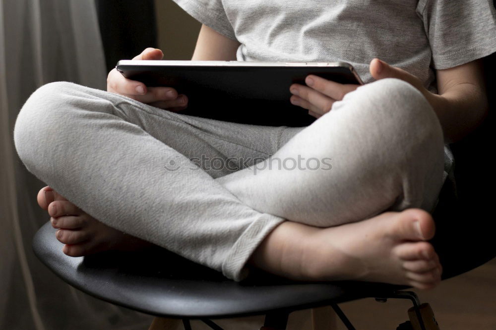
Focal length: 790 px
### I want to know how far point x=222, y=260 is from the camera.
Point x=222, y=260 sits about 71 centimetres away.

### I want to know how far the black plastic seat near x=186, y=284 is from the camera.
The black plastic seat near x=186, y=284 sits about 72 centimetres away.

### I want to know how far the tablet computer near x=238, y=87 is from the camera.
The tablet computer near x=238, y=87 sits about 81 centimetres away.

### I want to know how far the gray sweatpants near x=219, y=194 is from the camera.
The gray sweatpants near x=219, y=194 sits about 74 centimetres away.

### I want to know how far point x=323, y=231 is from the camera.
Point x=323, y=231 sits about 70 centimetres away.

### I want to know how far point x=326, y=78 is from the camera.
Point x=326, y=78 sits about 77 centimetres away.

